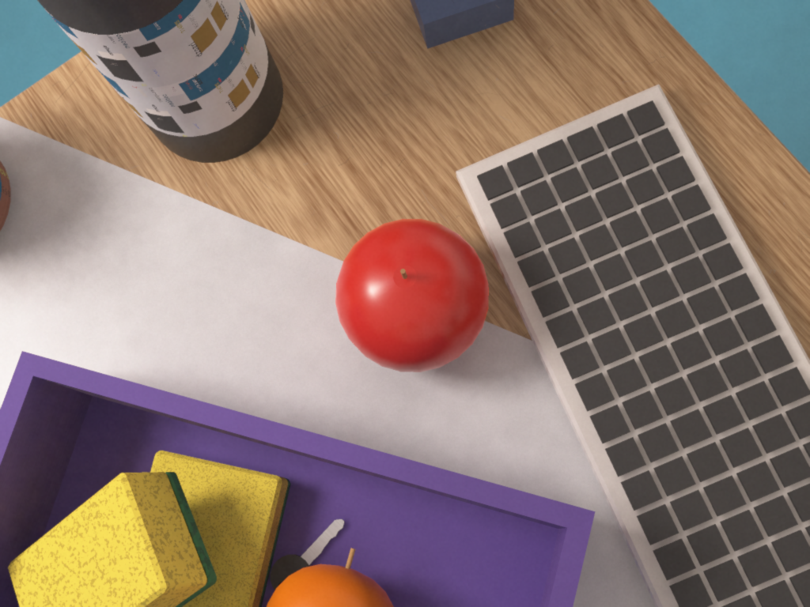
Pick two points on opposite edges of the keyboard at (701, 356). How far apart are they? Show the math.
Actual size ≈ 13.0 cm
Edges: (569, 418), (786, 317)
Size in pixels = sqrt((786 - 569)^2 + (418 - 317)^2) = 239 px
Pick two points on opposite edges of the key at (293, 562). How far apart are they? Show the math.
Actual size ≈ 4.4 cm
Edges: (270, 578), (337, 533)
Size in pixels = sqrt((337 - 270)^2 + (578 - 533)^2) = 81 px
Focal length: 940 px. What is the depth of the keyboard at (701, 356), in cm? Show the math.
Distance from the camera = focal length * actual size / size in pixels = 940 * 13.0 / 239 = 51.1 cm
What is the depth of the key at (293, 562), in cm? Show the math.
Distance from the camera = focal length * actual size / size in pixels = 940 * 4.4 / 81 = 51.1 cm
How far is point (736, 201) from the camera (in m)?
0.55
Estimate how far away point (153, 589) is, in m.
0.43
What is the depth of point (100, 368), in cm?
55.9
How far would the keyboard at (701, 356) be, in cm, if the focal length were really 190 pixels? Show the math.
Distance from the camera = focal length * actual size / size in pixels = 190 * 13.0 / 239 = 10.3 cm
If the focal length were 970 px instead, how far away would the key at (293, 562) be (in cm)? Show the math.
Distance from the camera = focal length * actual size / size in pixels = 970 * 4.4 / 81 = 52.7 cm
